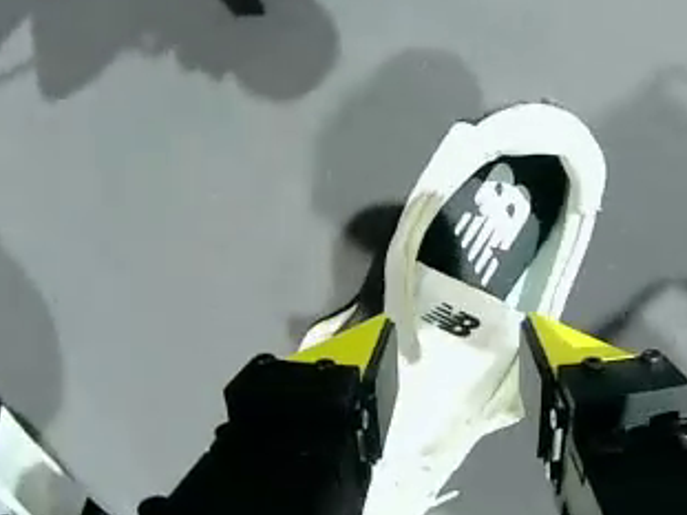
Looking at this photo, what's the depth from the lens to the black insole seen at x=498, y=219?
Approximately 23.2 centimetres.
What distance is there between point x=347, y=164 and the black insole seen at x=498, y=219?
approx 10.0 centimetres
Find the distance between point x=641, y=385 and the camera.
Around 7.0 centimetres.
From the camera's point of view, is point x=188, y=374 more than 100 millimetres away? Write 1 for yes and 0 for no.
1
